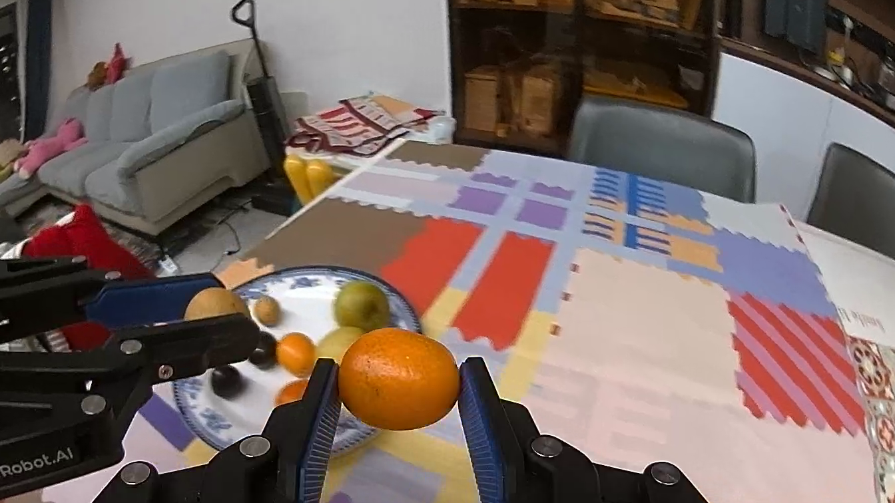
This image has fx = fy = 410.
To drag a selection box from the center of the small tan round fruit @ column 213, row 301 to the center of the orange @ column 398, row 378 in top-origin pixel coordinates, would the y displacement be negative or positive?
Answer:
Positive.
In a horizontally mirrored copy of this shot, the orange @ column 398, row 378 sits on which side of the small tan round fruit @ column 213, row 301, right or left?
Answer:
Left.
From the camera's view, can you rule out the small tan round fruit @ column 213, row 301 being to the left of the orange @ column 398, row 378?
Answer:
No.
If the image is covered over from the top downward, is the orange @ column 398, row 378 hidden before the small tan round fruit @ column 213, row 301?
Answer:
No.
